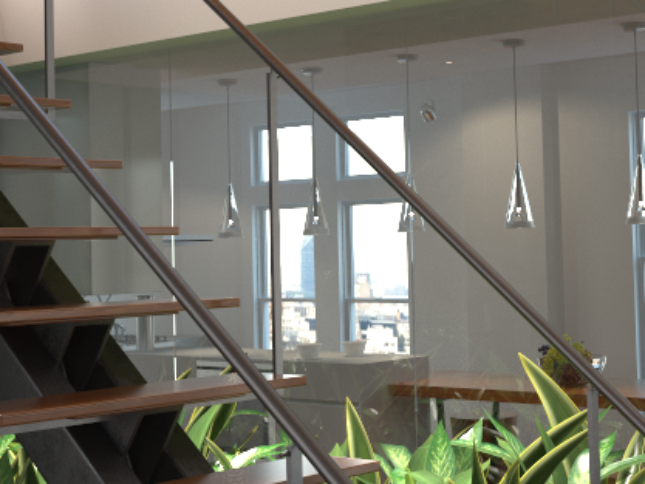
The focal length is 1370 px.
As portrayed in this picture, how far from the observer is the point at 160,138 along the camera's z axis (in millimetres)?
5474

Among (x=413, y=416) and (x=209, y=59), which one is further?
(x=209, y=59)

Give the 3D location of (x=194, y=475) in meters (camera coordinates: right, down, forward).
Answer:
(-0.25, 0.46, 2.74)

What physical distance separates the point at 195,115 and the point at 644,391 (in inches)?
84.8

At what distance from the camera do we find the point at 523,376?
4.32 m

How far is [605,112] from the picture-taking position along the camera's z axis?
411 cm

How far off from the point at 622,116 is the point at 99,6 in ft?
7.71

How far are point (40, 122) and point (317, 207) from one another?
8.77 ft

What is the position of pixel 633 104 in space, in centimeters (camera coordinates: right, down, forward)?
(93, -41, 404)

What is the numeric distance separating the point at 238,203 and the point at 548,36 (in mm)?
1470

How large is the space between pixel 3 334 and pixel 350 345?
213 cm

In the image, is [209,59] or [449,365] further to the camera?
[209,59]

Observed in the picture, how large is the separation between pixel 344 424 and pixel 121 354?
1984 millimetres

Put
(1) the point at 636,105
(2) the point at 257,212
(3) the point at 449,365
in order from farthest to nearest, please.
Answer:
(2) the point at 257,212 > (3) the point at 449,365 > (1) the point at 636,105

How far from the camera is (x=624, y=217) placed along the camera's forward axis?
13.4 feet

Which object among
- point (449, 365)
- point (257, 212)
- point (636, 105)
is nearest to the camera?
point (636, 105)

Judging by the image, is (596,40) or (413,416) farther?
(413,416)

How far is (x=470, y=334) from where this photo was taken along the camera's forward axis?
4460mm

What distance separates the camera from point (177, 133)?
541 centimetres

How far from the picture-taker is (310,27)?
4923 millimetres

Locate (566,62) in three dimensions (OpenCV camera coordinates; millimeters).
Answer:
(757, -555, 4197)

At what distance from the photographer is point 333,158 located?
191 inches

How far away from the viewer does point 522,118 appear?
170 inches
